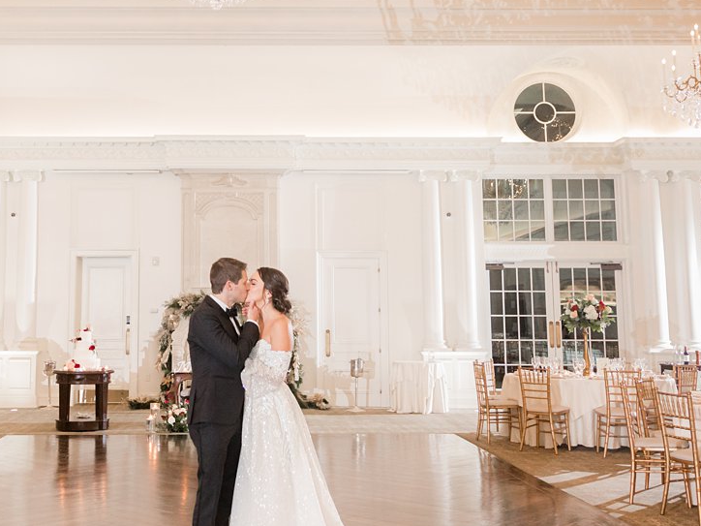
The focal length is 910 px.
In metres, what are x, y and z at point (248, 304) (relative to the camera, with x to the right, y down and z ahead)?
(-0.51, 0.20, 4.48)

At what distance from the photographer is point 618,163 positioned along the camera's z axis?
1434cm

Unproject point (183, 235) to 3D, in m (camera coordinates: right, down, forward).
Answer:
(-2.45, -0.40, 13.16)

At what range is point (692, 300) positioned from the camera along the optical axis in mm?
14079

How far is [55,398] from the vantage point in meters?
12.9

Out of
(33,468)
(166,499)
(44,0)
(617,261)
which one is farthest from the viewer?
(617,261)

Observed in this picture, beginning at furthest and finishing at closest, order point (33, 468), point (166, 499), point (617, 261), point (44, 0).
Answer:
point (617, 261), point (44, 0), point (33, 468), point (166, 499)

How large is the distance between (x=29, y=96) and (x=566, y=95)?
8.31 metres

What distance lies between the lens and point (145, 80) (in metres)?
13.0

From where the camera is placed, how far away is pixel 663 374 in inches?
453

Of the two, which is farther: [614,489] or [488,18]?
[488,18]

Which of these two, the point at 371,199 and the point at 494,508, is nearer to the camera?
the point at 494,508

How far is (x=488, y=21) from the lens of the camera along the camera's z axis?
1277cm

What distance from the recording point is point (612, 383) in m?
9.24

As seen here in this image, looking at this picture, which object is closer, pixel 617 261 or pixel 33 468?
pixel 33 468

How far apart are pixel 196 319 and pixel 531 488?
4142mm

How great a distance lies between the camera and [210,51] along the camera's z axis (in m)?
12.9

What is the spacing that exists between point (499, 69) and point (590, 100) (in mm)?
1841

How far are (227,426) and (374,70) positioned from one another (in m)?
9.66

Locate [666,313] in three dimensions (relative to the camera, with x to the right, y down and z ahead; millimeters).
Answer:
(4546, 697, 14070)

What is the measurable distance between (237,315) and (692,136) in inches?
438

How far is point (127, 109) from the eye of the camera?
13139 mm

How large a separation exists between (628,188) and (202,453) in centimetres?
1117
